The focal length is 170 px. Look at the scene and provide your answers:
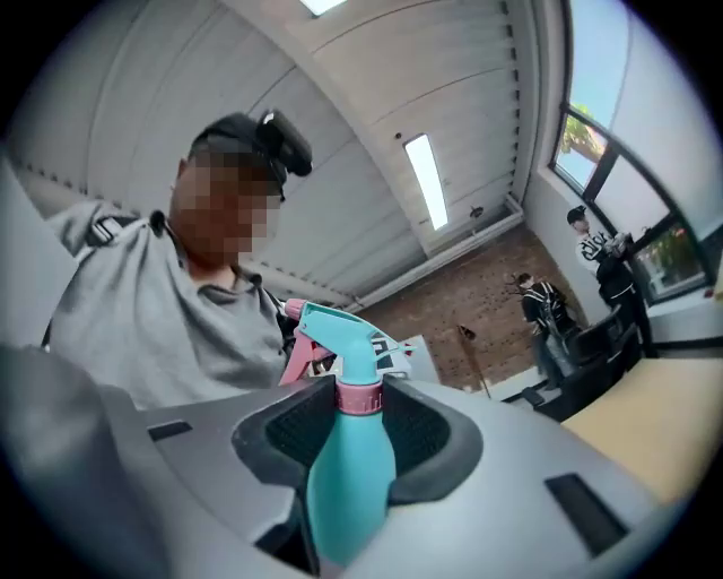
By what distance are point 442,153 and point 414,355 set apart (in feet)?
8.519

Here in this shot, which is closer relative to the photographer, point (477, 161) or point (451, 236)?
point (477, 161)

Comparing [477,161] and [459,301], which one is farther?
[459,301]

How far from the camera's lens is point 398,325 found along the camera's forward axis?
3.227m

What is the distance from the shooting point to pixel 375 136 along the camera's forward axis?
47.49 inches

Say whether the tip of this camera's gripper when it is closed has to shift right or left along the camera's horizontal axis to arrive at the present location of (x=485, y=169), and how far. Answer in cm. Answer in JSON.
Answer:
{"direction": "right", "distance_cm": 166.4}

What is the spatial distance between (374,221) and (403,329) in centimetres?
202.7

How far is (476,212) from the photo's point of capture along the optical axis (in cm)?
182.5

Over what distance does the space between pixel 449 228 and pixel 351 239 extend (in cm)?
173.3

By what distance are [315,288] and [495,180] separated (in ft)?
11.306

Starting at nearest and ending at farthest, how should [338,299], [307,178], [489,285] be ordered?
[307,178] < [489,285] < [338,299]

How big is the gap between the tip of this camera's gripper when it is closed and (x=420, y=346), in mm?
2512

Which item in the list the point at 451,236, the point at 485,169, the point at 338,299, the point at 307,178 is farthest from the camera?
the point at 338,299

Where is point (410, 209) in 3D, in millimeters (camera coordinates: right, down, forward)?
(592, -977, 1882)

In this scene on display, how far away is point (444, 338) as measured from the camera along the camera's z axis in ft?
8.930

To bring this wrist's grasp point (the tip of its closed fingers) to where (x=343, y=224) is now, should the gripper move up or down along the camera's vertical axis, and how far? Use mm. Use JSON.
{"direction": "up", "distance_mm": 910}

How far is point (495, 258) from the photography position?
2.533m

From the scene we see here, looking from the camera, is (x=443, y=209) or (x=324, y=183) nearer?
(x=324, y=183)

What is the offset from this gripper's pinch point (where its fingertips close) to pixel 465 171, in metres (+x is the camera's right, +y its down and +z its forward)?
(1.337, -1.580, 1.595)

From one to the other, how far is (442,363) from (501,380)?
101.0 cm

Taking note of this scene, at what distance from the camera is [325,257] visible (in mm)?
2549

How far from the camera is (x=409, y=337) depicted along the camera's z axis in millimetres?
3053

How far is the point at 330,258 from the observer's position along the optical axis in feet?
8.555

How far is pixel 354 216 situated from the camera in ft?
6.622

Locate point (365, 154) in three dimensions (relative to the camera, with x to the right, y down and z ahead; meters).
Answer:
(0.042, -1.290, 1.353)

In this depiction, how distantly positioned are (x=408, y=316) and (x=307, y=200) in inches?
100.27

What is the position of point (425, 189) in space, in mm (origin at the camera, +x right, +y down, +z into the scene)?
(621, -989, 1452)
